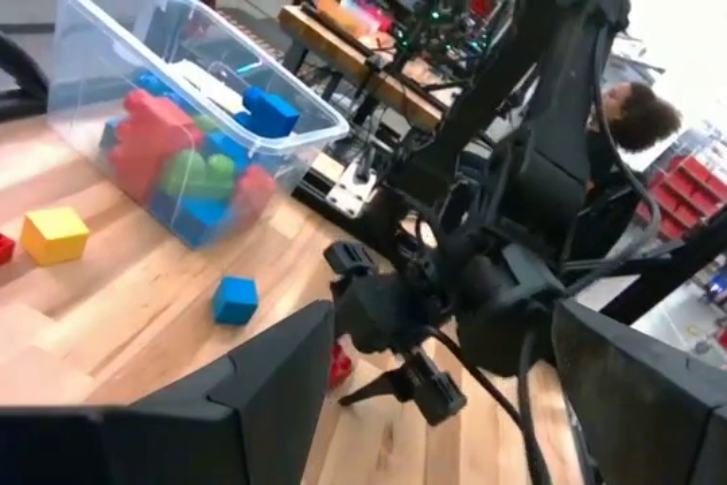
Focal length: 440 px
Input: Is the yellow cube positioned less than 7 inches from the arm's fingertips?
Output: no
